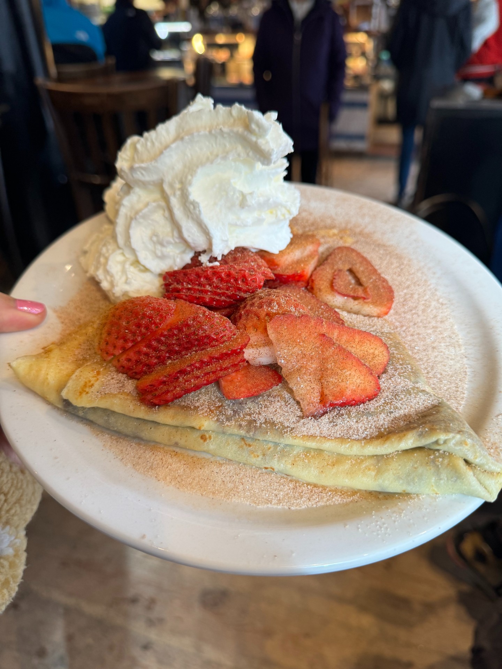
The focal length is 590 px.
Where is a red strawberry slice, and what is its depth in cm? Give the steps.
Position in the image: (176, 338)
Edges: (116, 367), (227, 318)
Size in pixels = sqrt((227 - 116)^2 + (367 - 318)^2) = 121 px
Physical size: about 5.1 cm
Depth = focal length * physical size / size in pixels = 590 * 5.1 / 121 = 24.9 cm
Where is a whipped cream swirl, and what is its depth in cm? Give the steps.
Position in the image: (192, 197)
Edges: (88, 271), (284, 133)
Size in pixels = sqrt((284 - 88)^2 + (271 - 133)^2) = 240 px
Physical size: about 12.5 cm
Depth = focal length * physical size / size in pixels = 590 * 12.5 / 240 = 30.7 cm
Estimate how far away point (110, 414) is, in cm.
25.0
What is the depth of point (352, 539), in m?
0.21
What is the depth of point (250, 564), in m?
0.20
